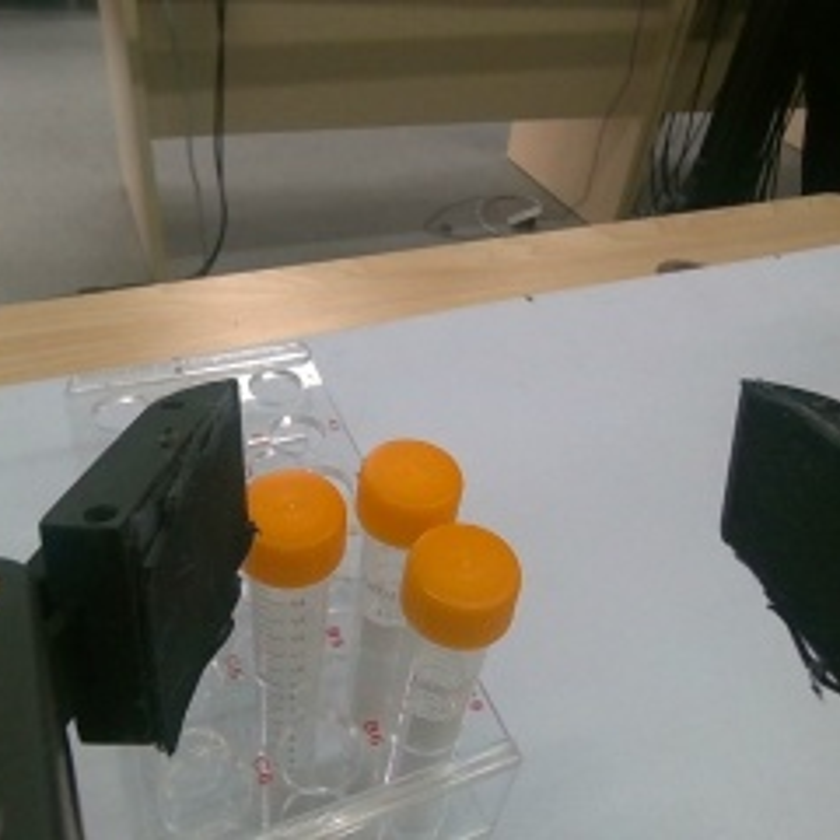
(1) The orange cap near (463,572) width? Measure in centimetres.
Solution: ~2.0 cm
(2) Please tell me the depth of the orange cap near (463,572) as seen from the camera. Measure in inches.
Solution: ~5.3 in
